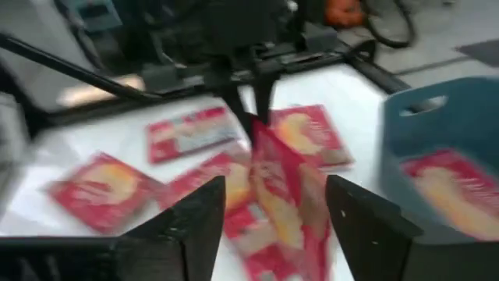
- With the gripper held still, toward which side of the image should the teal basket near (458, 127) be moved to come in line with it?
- Left.
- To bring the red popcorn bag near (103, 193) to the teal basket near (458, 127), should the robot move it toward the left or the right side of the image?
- Right.
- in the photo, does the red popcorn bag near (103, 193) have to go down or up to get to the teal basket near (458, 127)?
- Up.
